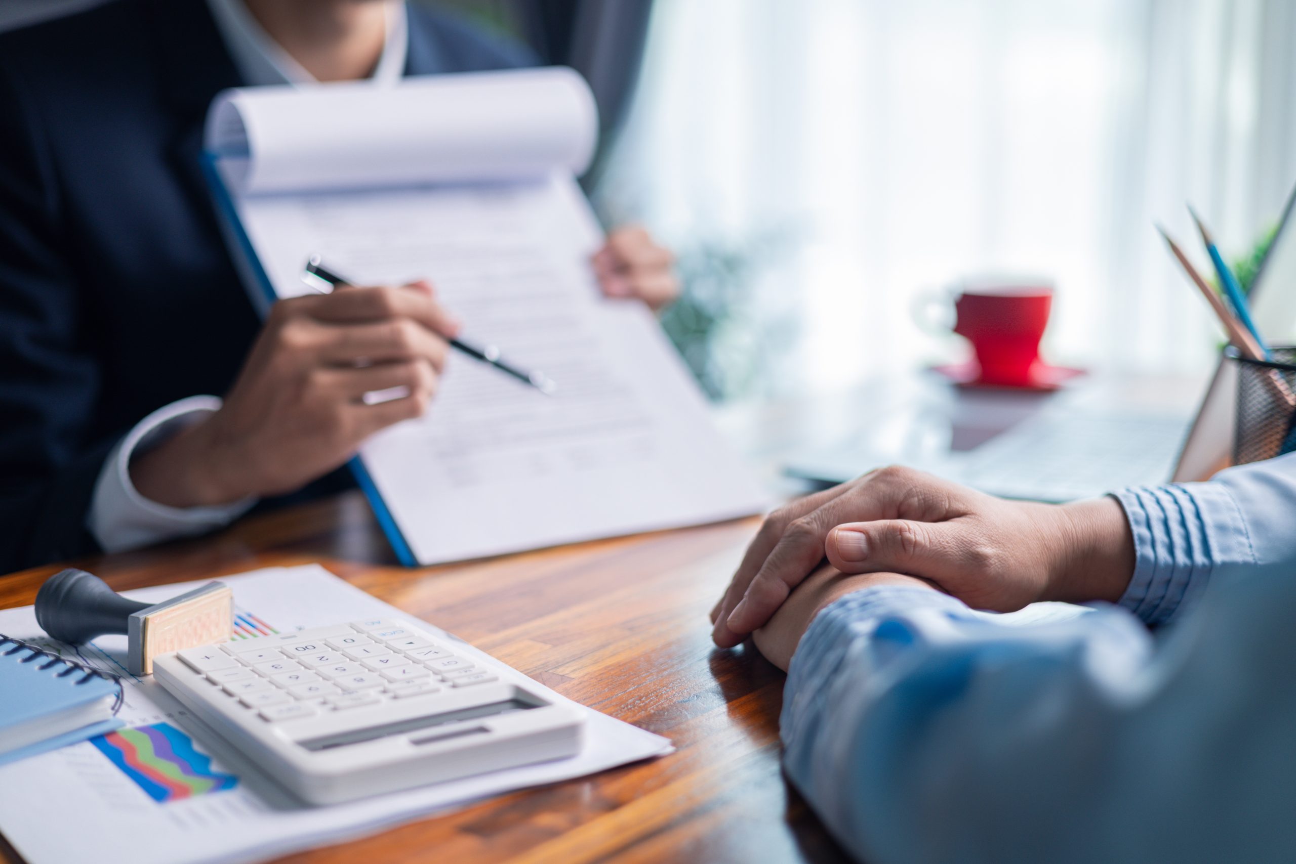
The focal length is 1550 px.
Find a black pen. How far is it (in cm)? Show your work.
Location: (455, 343)
Edges: (308, 266), (554, 390)
Size in the image = sqrt((554 - 308)^2 + (390 - 266)^2) = 275 px
Real size ≈ 13.9 cm
Depth = focal length * real size / size in the image = 1550 * 13.9 / 275 = 78.3 cm
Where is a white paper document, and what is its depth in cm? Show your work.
Location: (507, 294)
Edges: (320, 88), (647, 527)
Size in the image = sqrt((647 - 320)^2 + (527 - 88)^2) = 547 px
Real size ≈ 28.9 cm
Depth = focal length * real size / size in the image = 1550 * 28.9 / 547 = 81.9 cm
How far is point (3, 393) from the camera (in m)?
0.861
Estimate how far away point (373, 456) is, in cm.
76.7
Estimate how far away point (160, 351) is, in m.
0.947
